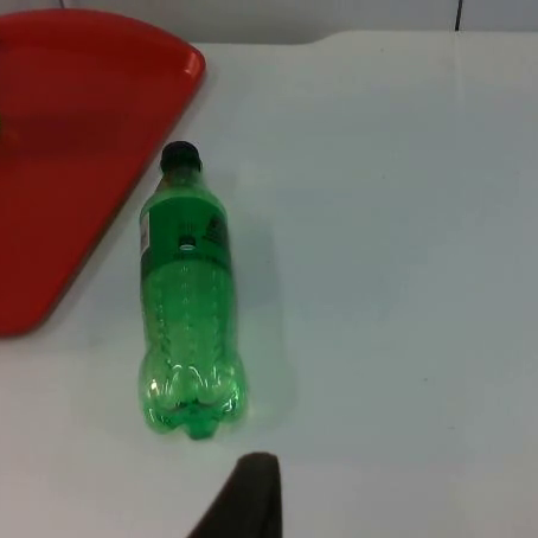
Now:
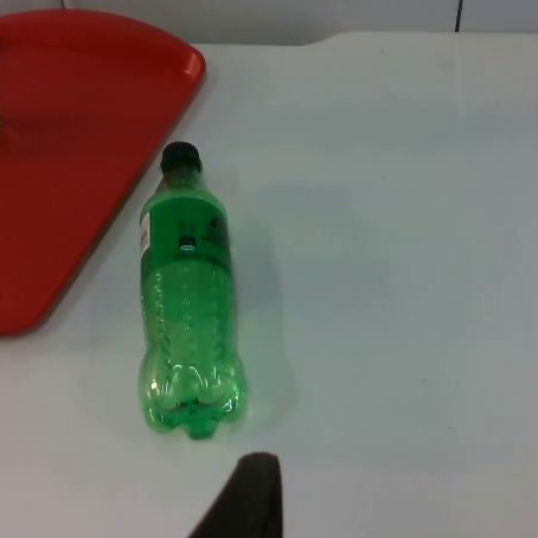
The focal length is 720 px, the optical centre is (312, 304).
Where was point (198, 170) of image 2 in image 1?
[198, 169]
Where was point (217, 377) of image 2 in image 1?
[217, 377]
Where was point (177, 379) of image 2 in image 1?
[177, 379]
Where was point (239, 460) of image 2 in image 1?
[239, 460]
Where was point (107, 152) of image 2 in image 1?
[106, 151]
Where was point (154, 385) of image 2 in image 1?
[154, 385]
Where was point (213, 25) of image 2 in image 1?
[213, 24]
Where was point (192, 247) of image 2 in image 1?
[192, 246]
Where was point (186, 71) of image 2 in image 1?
[186, 70]
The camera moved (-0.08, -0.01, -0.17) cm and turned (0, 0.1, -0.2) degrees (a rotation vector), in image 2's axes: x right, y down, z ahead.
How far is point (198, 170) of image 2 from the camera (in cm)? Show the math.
In image 1: (198, 169)
Lens distortion: small
Without the rotation = (198, 169) rotated by (0, -0.1, 0.2) degrees = (197, 169)
Shift in x = 197 − 198 = -1 px, too small to triangulate
Depth ≈ 55.1 cm
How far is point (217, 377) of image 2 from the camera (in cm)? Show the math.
In image 1: (217, 377)
Lens distortion: small
Without the rotation = (217, 377) rotated by (0, -0.1, 0.2) degrees = (215, 377)
Shift in x = 215 − 217 = -2 px, too small to triangulate
Depth ≈ 42.6 cm
